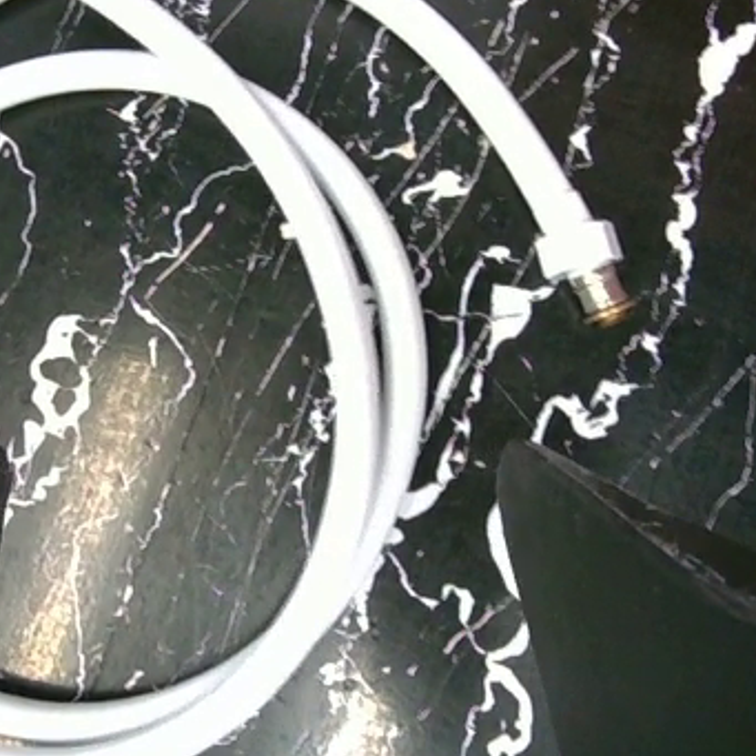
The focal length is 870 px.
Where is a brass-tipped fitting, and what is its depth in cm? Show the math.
Location: (606, 300)
Endpoints: (592, 270), (616, 322)
Apparent span = √((616 − 592)² + (322 − 270)²) = 57 px
Physical span ≈ 1.8 cm
Depth = focal length × physical span ÷ apparent span = 870 × 1.8 ÷ 57 = 27.5 cm
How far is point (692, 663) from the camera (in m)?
0.086
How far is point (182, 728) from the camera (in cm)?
26.8
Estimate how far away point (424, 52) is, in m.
0.294
